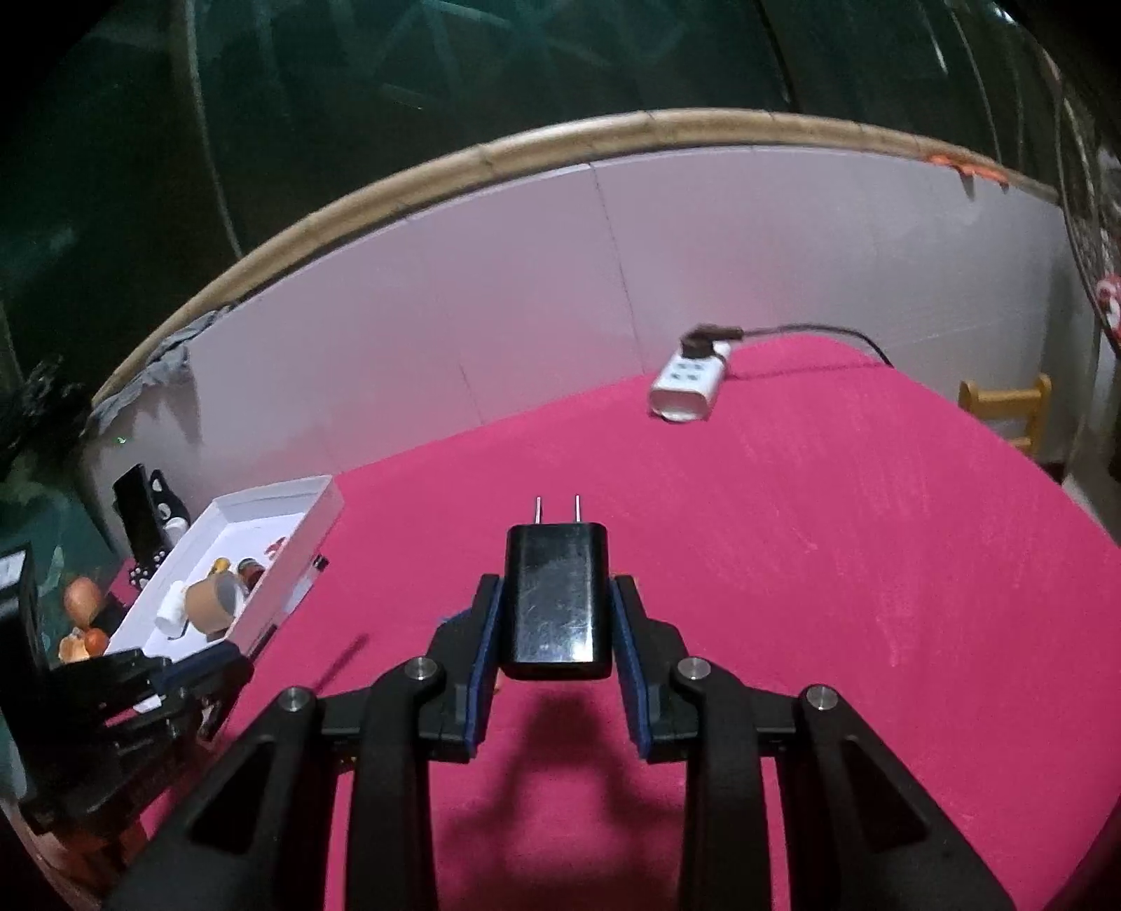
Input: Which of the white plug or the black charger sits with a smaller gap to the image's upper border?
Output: the white plug
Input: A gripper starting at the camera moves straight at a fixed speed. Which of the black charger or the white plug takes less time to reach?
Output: the black charger
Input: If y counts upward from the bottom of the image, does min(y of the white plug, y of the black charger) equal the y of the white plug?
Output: no
